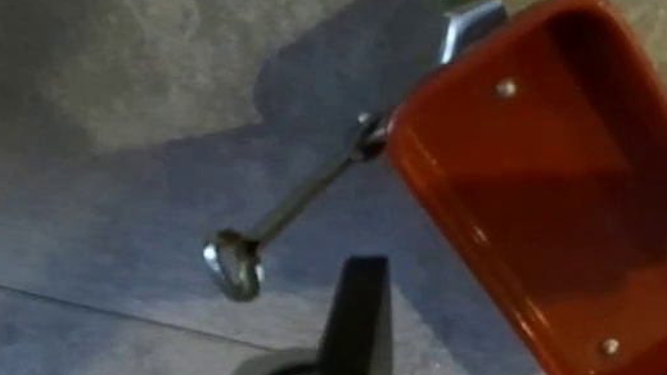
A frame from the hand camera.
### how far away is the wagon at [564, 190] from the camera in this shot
~8 in.

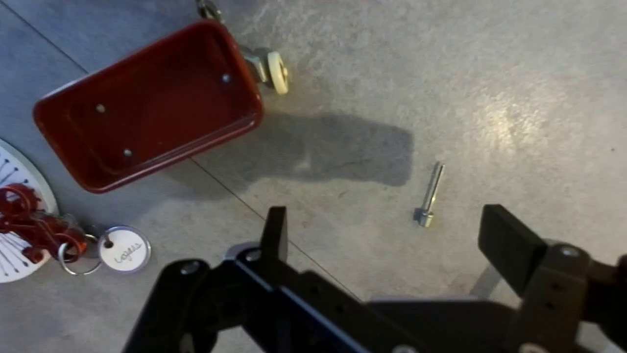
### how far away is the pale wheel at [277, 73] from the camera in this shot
~7 in.

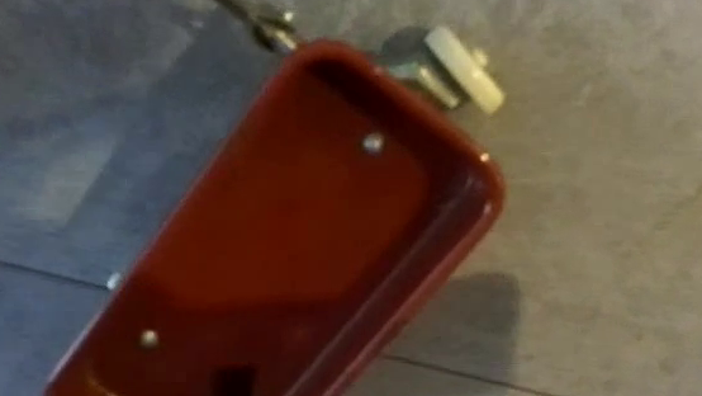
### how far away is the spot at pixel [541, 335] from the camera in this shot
~9 in.

